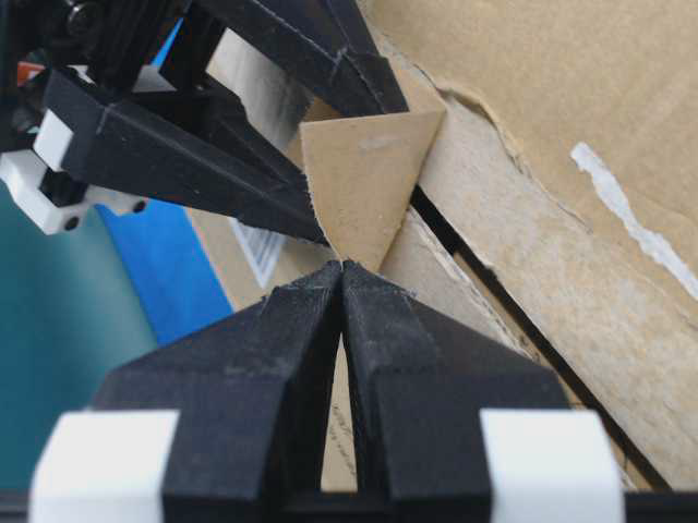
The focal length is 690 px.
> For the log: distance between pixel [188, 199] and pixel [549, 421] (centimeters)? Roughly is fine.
Around 12 centimeters.
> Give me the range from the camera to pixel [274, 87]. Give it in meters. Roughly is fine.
I'd estimate 0.23 meters.
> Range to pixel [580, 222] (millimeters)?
Looks like 140 millimeters.
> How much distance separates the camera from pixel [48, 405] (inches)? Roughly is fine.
Roughly 20 inches from the viewpoint.
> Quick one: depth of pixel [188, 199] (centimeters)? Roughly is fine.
Its depth is about 17 centimeters.
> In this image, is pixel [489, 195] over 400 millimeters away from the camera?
no
